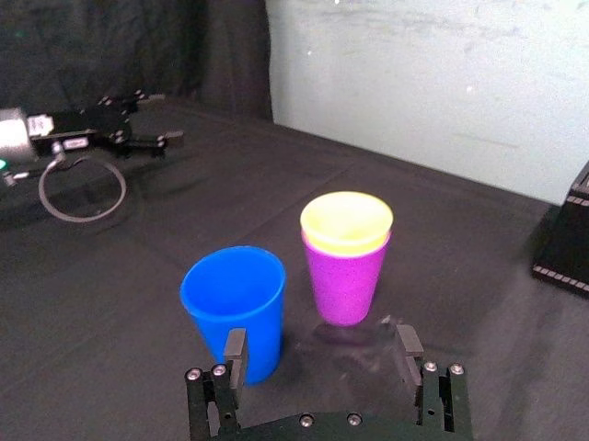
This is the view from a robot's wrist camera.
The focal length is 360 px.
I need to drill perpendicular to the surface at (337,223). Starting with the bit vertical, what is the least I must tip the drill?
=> 9 degrees
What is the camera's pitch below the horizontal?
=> 35 degrees
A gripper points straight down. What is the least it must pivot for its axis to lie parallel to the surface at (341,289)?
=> 7 degrees
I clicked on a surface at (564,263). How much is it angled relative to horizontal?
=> 89 degrees
